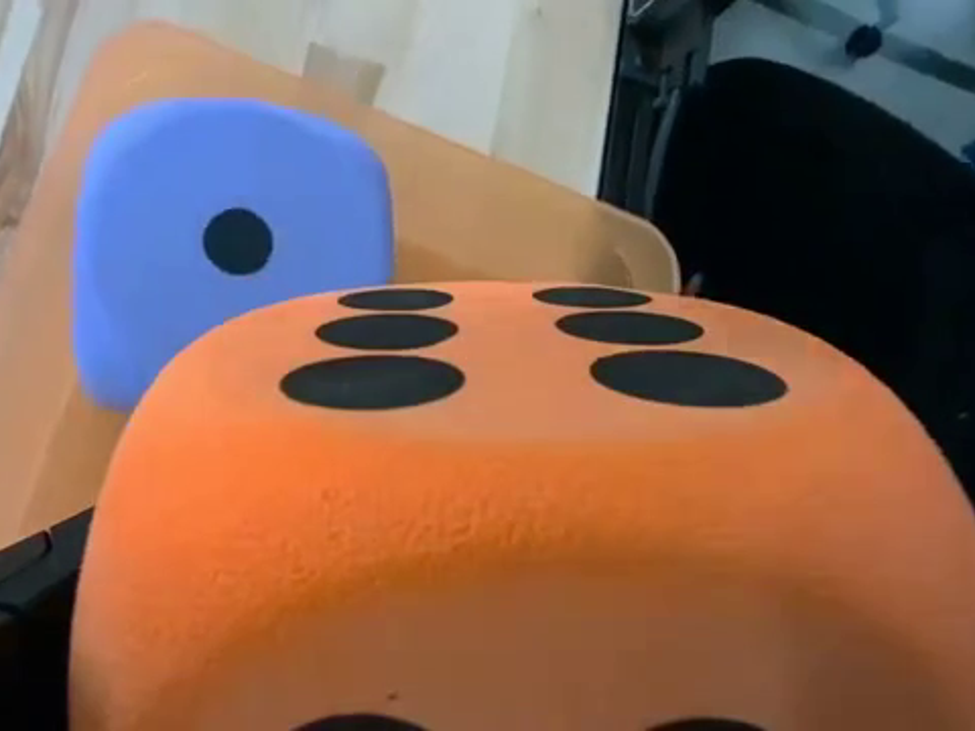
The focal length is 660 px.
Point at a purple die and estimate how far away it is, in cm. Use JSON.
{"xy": [234, 242], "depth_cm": 17.3}
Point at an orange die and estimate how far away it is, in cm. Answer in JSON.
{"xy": [541, 506], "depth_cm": 6.0}
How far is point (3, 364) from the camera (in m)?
0.206
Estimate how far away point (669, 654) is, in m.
0.060
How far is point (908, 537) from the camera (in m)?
0.062
